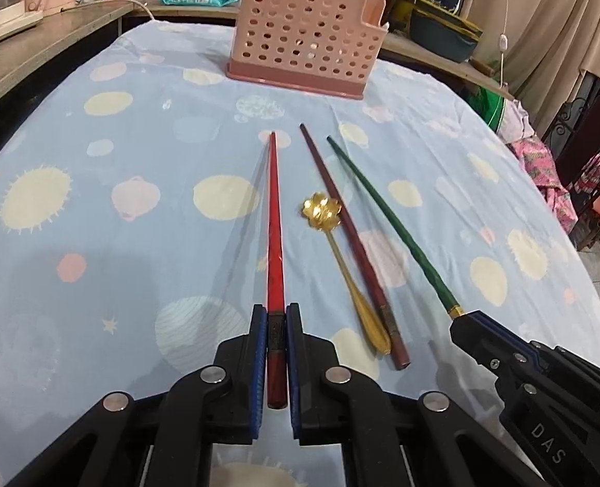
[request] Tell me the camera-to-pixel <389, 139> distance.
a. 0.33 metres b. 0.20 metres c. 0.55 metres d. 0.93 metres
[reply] a
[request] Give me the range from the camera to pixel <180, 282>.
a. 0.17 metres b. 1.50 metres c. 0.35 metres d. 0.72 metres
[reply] a
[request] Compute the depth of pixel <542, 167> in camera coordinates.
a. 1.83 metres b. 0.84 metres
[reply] b
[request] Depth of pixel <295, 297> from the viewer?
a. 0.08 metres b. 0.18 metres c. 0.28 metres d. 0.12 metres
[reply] b
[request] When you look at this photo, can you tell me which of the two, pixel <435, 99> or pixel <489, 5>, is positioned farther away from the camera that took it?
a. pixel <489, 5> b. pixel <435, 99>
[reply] a
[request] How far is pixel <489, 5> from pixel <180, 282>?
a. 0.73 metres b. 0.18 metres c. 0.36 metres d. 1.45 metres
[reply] d
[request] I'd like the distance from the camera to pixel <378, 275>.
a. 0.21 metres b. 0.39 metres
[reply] a
